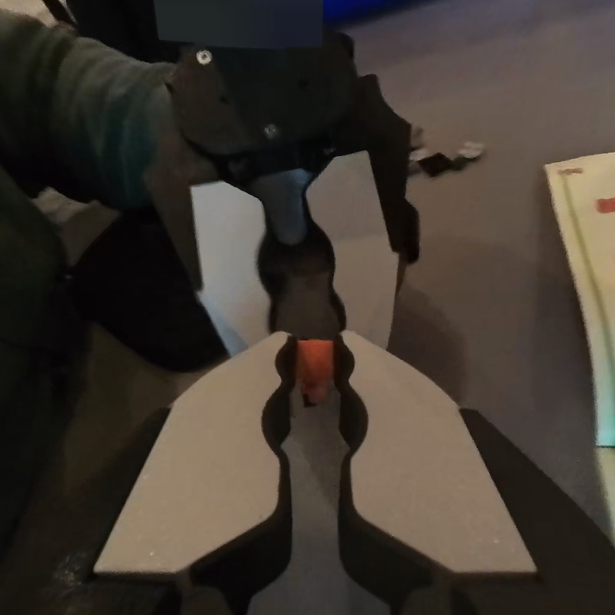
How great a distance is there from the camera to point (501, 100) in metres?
0.342

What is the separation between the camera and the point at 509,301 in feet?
0.781

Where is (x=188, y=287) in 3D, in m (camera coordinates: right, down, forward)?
(-0.082, -0.011, 0.305)

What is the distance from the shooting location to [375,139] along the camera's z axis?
6.75 inches

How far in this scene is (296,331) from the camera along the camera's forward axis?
27.4 cm

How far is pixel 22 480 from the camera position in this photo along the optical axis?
26.7 centimetres

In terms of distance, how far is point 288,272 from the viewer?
12.03 inches

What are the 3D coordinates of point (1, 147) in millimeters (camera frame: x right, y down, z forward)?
(-221, -112, 338)

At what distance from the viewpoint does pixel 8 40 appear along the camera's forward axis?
0.328 metres

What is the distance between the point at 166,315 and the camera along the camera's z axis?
11.60 inches

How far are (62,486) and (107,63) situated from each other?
0.286 meters

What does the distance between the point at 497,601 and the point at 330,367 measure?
0.082 meters

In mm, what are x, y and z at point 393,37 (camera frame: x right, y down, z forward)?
(82, -249, 448)

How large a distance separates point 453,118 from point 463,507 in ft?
1.110

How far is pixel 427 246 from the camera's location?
0.281 metres
